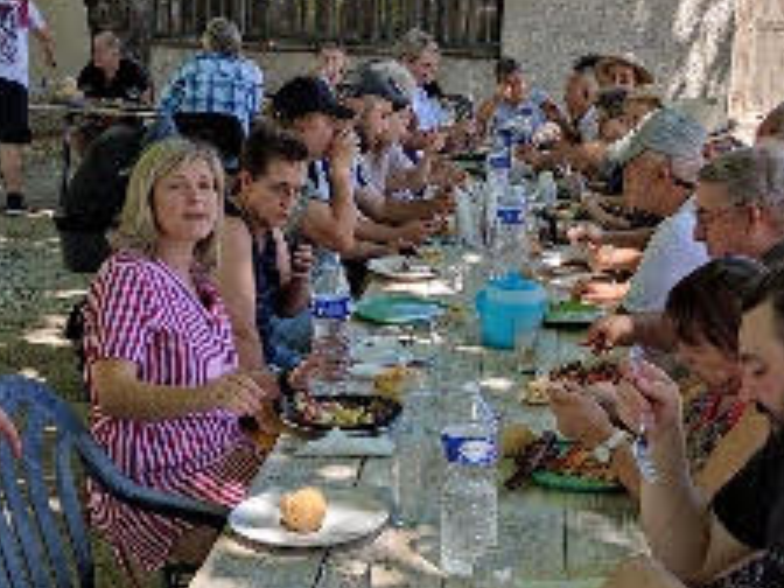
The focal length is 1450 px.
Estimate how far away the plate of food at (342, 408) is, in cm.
361.3
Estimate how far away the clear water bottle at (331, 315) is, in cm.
408.6
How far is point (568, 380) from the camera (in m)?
3.996
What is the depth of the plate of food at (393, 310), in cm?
486.1
